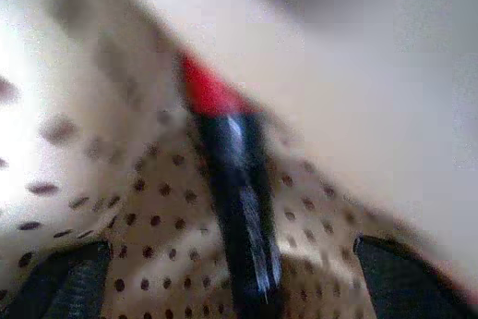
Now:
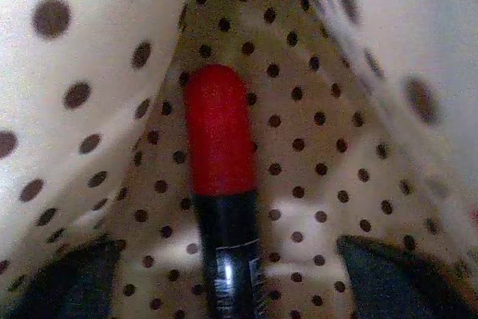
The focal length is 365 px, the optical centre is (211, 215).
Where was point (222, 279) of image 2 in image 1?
moved
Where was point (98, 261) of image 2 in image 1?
on the gripper
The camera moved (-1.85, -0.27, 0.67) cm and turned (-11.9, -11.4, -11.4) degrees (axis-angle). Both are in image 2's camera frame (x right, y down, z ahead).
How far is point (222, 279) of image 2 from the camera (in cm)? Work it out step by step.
Same point in image 1: it moved, so can't triangulate
Depth ≈ 10.4 cm
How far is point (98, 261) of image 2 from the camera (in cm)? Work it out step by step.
Same point in image 1: it moves with the camera, so can't triangulate
Depth ≈ 8.1 cm
